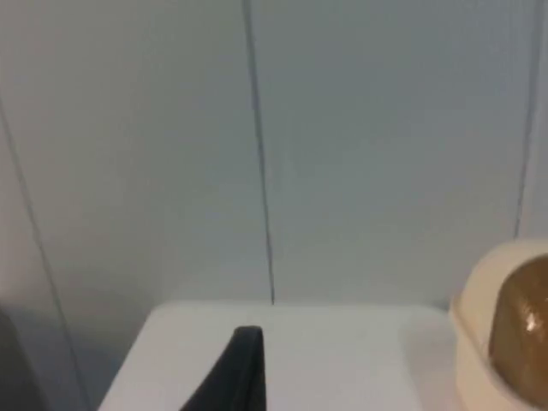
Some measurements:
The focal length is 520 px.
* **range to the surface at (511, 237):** 84.2 centimeters
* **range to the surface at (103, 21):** 74.4 centimeters
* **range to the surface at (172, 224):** 87.6 centimeters
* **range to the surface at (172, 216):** 86.9 centimeters
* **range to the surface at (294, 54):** 74.8 centimeters
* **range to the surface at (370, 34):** 73.3 centimeters
